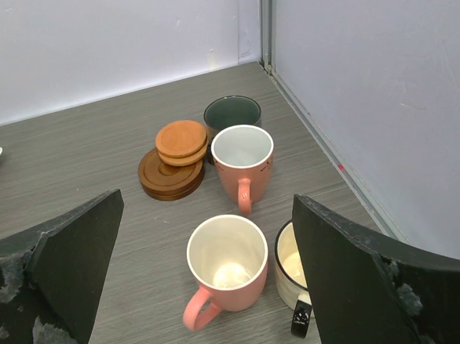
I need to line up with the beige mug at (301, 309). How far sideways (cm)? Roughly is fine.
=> That's 9 cm to the right.
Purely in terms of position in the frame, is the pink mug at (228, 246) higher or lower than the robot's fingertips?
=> The pink mug at (228, 246) is lower in the frame.
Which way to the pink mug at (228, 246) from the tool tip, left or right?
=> Right, that's it.
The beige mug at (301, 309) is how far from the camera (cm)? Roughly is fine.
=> About 30 cm from the camera.
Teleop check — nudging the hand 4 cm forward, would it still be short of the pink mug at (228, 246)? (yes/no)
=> Yes.
